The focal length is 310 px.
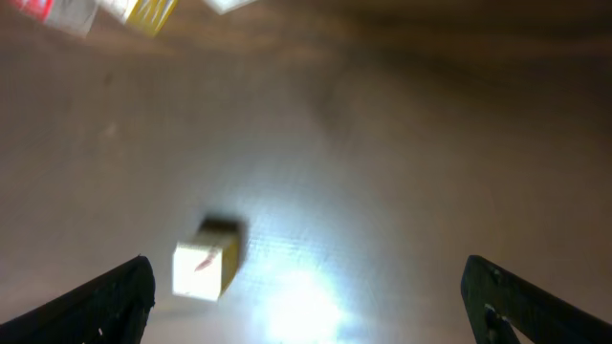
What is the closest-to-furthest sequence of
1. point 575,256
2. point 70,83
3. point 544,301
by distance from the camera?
1. point 544,301
2. point 575,256
3. point 70,83

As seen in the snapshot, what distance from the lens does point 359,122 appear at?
19.1 centimetres

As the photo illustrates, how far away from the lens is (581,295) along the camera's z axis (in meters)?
0.188

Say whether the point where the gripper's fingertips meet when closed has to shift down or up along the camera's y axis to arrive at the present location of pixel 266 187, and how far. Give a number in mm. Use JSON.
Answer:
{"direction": "up", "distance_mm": 24}

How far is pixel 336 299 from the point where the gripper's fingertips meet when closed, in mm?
131

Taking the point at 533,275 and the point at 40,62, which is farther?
the point at 40,62

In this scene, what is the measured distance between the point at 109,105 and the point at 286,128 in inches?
4.92

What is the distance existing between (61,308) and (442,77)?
0.194 metres

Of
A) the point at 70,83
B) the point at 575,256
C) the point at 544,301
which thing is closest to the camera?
the point at 544,301

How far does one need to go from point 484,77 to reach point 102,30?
242 millimetres

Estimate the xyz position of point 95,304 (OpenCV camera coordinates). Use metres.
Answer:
(-0.047, 0.030, 0.070)

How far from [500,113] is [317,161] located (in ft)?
0.362

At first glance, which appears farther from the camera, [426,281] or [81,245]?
[81,245]

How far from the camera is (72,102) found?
0.708ft

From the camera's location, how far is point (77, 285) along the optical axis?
0.787ft

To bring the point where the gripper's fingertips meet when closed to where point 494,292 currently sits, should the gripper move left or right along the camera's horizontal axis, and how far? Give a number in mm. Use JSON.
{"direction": "right", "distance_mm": 49}

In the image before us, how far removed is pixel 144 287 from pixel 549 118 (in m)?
0.215

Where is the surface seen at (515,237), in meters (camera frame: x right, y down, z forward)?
(0.130, 0.041, 0.189)

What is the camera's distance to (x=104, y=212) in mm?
226

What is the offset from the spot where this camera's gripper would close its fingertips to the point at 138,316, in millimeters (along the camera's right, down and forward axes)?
(-45, 6, -10)

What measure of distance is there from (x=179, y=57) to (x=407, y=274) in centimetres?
20.5

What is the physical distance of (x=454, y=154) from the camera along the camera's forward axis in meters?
0.186

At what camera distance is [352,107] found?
0.623 feet

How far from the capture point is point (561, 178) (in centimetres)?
17.9

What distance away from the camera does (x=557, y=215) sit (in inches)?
7.21

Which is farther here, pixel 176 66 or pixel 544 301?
pixel 176 66

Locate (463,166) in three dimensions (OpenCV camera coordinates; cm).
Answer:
(9.7, -0.2, 18.6)
